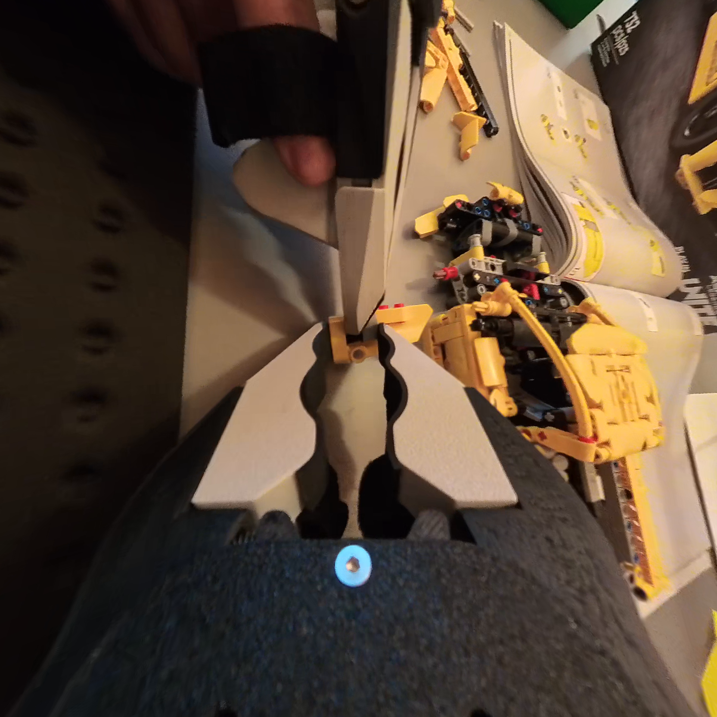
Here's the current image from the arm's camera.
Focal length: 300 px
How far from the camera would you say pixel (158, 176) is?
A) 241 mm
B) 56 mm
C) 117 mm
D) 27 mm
C) 117 mm

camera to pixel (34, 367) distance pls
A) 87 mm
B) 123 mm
A) 87 mm

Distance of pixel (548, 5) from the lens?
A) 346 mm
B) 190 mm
A) 346 mm

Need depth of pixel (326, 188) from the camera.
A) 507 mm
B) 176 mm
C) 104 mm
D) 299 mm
C) 104 mm

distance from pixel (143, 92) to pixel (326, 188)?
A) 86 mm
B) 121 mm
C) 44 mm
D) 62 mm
A) 86 mm

